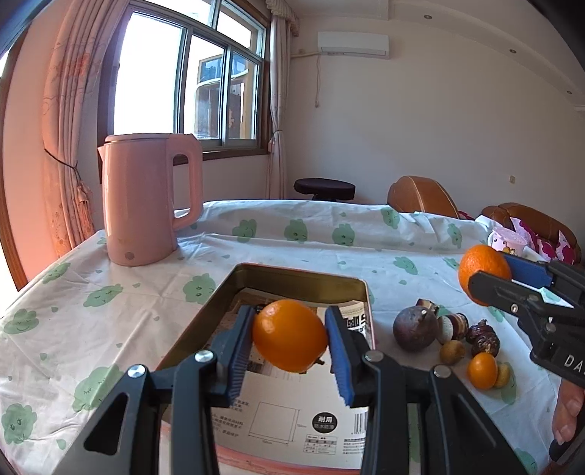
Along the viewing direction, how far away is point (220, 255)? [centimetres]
~36.8 centimetres.
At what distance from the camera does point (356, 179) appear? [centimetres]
~244.7 centimetres.
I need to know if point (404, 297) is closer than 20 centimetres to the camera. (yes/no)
No.
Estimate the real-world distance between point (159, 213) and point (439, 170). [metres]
~2.657 metres.
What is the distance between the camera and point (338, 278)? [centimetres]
~24.9 centimetres.
